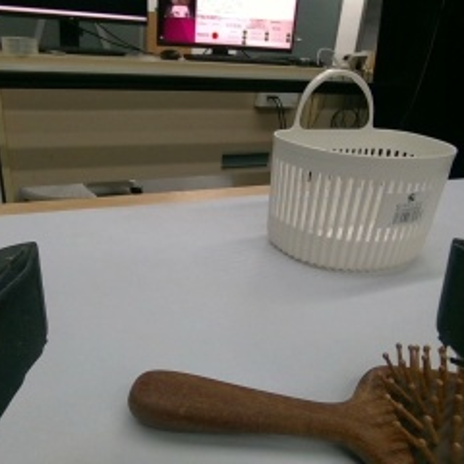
[INFO] measured depth of the hairbrush at [420, 414]: 7.4 inches.
[INFO] measured depth of the basket at [358, 178]: 12.5 inches.
[INFO] measured depth of the brown handle at [180, 401]: 7.7 inches.
[INFO] the brown handle at [180, 401] span: 3.9 inches.
[INFO] the brown handle at [180, 401] width estimate: 0.8 inches.
[INFO] estimated 3D distance, the hairbrush at [420, 414] to the basket at [358, 178]: 7.1 inches.
